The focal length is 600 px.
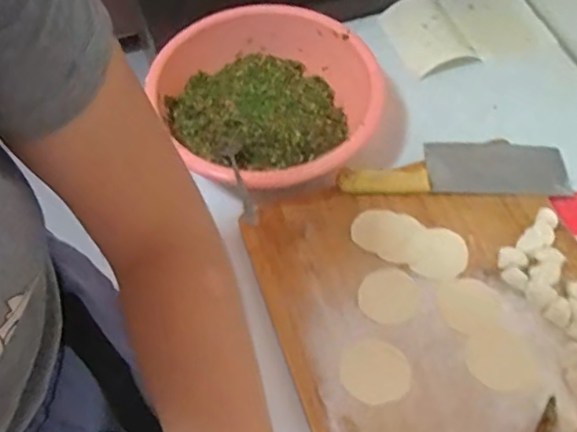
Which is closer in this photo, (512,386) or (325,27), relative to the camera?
(512,386)

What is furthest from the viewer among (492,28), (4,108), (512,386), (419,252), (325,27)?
(492,28)

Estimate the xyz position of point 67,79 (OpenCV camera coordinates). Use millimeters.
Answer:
(-100, -62, 271)

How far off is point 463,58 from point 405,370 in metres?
0.478

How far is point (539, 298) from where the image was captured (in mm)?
662

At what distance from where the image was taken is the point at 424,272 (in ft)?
2.249

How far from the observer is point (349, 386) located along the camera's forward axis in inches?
24.55

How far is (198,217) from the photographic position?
0.356 metres

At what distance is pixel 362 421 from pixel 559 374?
20.8 cm

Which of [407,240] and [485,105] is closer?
[407,240]

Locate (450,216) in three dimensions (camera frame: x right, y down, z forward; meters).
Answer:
(0.195, 0.001, 0.729)

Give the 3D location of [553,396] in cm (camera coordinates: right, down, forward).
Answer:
(26.4, 18.0, 59.9)

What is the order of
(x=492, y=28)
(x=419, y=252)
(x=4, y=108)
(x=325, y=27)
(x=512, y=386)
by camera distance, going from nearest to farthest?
(x=4, y=108)
(x=512, y=386)
(x=419, y=252)
(x=325, y=27)
(x=492, y=28)

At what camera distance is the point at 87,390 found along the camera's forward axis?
0.495 metres

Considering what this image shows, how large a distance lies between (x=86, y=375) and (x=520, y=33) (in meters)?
0.800

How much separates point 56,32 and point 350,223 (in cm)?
50.3

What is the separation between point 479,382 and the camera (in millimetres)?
622

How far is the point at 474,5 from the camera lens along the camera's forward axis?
987mm

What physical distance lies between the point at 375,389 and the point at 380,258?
6.00 inches

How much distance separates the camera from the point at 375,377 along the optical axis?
2.058 ft

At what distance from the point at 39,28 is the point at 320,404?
0.470 m

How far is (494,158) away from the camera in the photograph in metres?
0.776

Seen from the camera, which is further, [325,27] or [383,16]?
[383,16]
